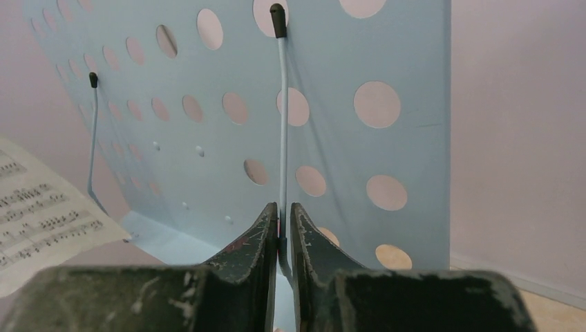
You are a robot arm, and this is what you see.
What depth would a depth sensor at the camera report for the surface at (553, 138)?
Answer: Roughly 420 millimeters from the viewpoint.
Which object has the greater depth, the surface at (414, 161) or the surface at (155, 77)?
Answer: That's the surface at (155, 77).
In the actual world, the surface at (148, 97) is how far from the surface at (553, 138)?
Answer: About 519 millimeters apart.
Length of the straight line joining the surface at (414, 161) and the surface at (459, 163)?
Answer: approx 483 millimeters
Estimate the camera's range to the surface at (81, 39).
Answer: Maybe 247 millimeters.
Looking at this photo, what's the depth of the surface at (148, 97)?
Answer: Close to 231 millimeters.
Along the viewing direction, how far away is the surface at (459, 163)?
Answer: The depth is 537 millimeters.
